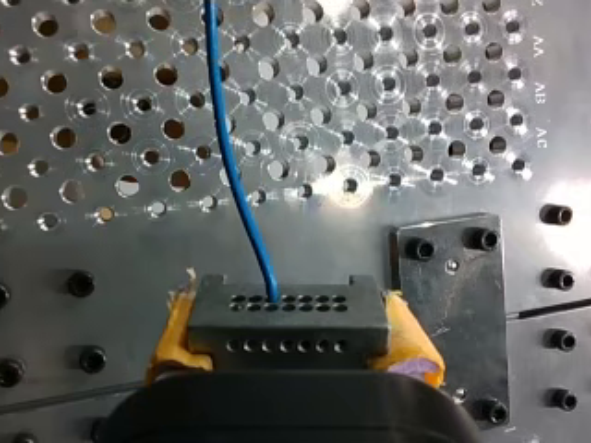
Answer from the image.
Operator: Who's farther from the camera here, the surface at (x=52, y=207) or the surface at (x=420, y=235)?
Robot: The surface at (x=420, y=235).
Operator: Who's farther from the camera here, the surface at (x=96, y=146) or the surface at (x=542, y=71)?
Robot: The surface at (x=542, y=71).
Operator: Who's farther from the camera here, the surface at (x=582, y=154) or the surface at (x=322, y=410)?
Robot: The surface at (x=582, y=154).
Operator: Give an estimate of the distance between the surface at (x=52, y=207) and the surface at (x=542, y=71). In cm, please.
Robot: About 21.5 centimeters.
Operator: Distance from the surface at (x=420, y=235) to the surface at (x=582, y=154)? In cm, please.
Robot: About 9.0 centimeters.
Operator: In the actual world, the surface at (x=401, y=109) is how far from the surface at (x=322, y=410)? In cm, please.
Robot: About 18.2 centimeters.
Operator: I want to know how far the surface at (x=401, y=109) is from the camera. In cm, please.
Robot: About 23.9 centimeters.
